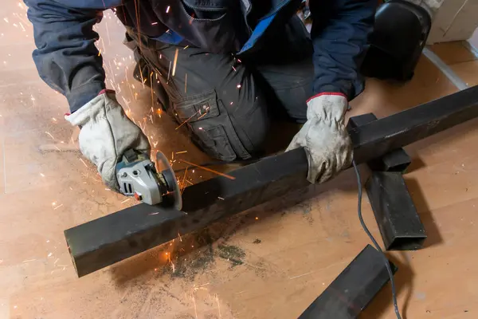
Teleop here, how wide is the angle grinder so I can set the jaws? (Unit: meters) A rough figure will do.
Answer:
about 0.1 metres
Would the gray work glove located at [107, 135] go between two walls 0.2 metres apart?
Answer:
yes
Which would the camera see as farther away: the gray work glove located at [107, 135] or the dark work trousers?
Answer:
the dark work trousers
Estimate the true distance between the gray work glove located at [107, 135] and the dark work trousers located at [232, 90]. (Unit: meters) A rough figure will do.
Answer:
about 0.4 metres
